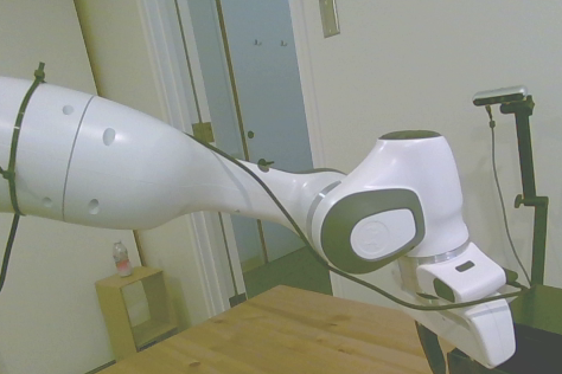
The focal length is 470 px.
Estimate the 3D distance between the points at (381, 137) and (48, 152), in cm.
29.8
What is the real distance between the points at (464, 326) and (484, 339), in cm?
3.7
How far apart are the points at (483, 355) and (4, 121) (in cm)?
47.2
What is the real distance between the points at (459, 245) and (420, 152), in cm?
11.6
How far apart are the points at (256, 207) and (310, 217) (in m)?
0.08
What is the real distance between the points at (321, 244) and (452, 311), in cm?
17.8
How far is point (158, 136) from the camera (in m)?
0.38
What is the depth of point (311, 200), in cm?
50.3
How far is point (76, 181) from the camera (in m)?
0.35
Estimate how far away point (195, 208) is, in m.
0.48
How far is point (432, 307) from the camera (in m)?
0.57
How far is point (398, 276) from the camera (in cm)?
62.0
